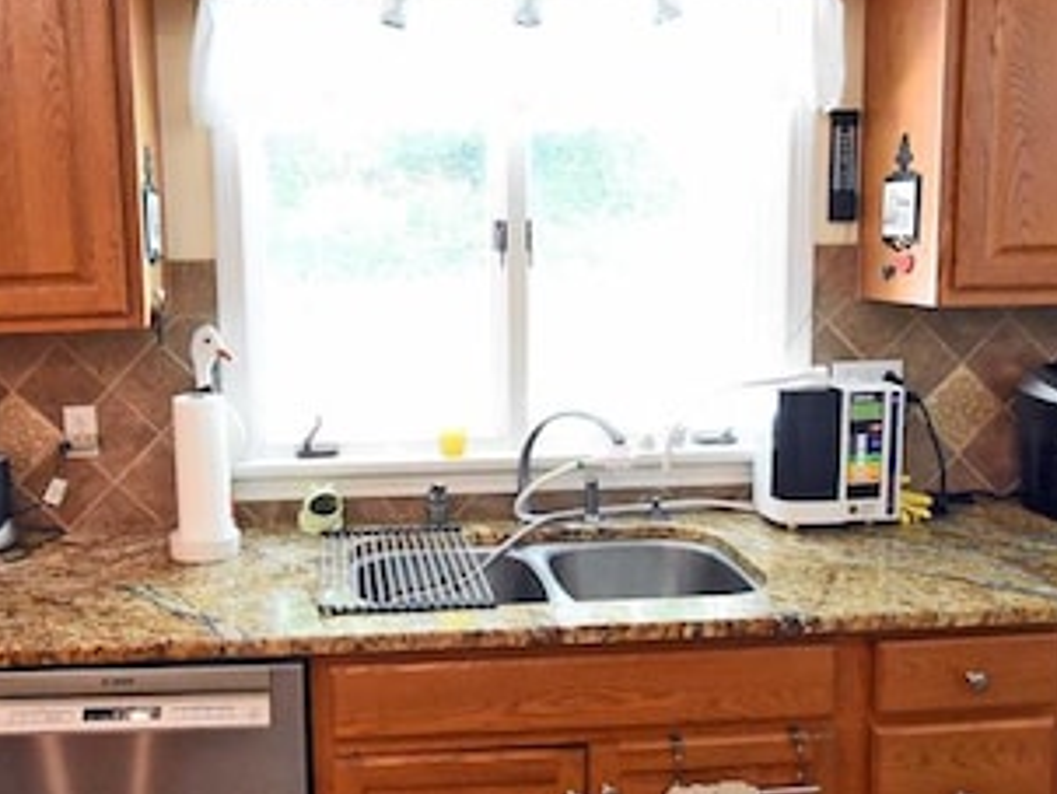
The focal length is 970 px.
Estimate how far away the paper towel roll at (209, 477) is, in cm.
197.0
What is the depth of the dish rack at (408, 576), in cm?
192.1
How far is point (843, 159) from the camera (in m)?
2.24
